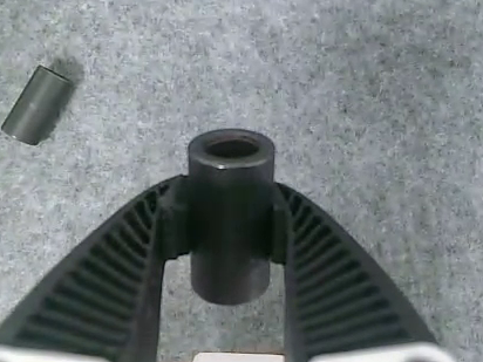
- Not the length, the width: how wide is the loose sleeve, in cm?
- Roughly 1.9 centimeters.
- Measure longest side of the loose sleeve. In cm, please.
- I'd guess 3.5 centimeters.
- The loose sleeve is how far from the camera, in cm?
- The depth is 24.1 centimeters.
